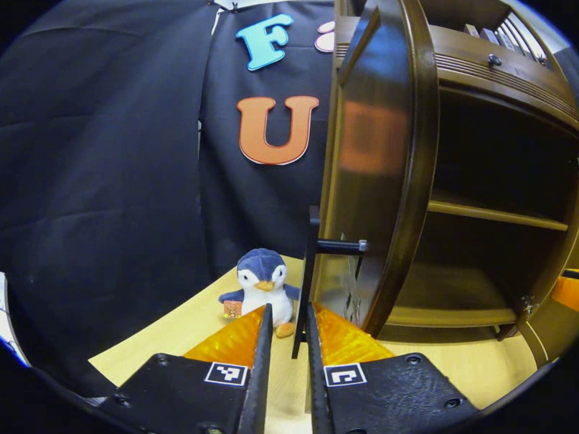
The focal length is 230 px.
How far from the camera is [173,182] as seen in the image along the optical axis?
0.731 m

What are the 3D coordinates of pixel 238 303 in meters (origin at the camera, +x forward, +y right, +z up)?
(0.464, -0.112, -0.217)

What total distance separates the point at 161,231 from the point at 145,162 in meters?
0.282

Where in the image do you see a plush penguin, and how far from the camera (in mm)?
[261, 293], 444 mm

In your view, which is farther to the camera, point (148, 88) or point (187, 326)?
point (148, 88)

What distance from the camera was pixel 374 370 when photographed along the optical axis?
0.204ft

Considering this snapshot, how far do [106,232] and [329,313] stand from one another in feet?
2.424

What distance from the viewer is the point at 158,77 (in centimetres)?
53.4

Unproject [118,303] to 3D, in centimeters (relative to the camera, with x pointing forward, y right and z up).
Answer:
(60.8, -62.2, -36.5)

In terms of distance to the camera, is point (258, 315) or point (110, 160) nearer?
point (258, 315)

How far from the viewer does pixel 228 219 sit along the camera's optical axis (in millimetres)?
981

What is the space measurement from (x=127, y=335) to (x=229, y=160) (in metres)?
0.925

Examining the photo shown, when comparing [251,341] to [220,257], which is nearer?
[251,341]

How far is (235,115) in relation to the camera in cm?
78.8

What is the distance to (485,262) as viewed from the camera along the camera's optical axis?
54.7 centimetres

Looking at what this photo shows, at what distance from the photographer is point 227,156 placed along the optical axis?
83.6 centimetres

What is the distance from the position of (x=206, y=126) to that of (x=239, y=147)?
16.6 cm

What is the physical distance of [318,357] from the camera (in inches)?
3.21
